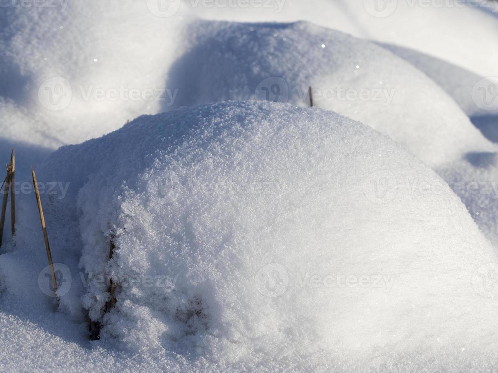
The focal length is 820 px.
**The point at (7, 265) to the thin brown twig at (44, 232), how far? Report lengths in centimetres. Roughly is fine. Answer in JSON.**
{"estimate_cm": 5}

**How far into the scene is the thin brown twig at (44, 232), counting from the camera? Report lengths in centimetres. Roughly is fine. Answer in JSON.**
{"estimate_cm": 83}

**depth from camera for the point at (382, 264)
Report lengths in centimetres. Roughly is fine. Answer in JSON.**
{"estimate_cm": 81}

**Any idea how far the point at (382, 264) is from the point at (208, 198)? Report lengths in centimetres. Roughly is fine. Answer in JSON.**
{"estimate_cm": 18}

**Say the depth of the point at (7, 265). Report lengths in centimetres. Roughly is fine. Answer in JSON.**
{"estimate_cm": 83}

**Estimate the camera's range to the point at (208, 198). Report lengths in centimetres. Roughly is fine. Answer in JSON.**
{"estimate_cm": 80}

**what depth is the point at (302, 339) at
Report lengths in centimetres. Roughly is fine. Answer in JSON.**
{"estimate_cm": 78}

